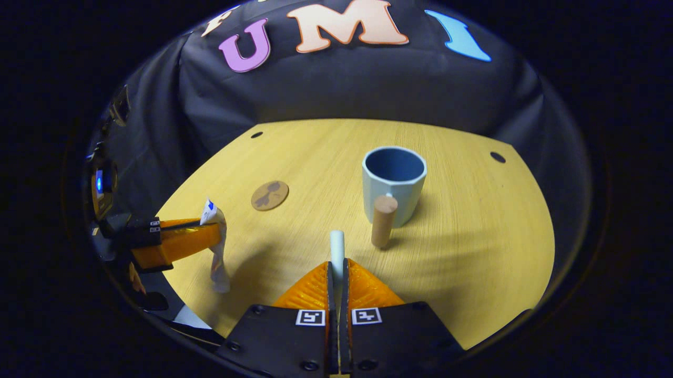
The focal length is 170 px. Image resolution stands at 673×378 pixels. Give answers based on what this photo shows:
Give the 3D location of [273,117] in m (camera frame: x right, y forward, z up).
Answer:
(-0.280, 0.629, 0.374)

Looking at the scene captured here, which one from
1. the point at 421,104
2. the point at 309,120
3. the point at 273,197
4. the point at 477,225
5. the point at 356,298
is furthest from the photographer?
the point at 309,120

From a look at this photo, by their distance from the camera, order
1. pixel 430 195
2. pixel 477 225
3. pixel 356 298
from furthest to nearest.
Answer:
pixel 430 195, pixel 477 225, pixel 356 298

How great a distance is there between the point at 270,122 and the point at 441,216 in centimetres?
75.7

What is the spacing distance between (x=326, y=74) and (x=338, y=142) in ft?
0.98

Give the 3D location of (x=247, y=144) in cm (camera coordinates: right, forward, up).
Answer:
(-34.8, 56.4, 21.7)

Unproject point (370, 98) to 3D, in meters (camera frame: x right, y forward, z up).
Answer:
(0.109, 0.469, 0.354)

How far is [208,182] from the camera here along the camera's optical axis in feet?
1.34

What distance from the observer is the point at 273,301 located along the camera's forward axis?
17.1 centimetres

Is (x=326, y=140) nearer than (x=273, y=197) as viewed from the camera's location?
No

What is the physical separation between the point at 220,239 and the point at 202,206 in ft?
0.90

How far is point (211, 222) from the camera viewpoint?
0.15 m

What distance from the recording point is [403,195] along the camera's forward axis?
0.584 feet

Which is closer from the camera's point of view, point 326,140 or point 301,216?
point 301,216

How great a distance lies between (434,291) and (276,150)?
1.745ft

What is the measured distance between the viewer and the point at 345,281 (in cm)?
10.7

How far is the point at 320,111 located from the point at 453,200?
1.825ft

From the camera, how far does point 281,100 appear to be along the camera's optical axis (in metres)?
0.56

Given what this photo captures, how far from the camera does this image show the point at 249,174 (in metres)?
0.40

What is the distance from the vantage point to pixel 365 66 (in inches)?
14.74

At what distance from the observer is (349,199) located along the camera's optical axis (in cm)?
29.1

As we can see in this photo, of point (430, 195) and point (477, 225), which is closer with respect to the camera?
point (477, 225)

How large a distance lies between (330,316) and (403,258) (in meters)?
0.16
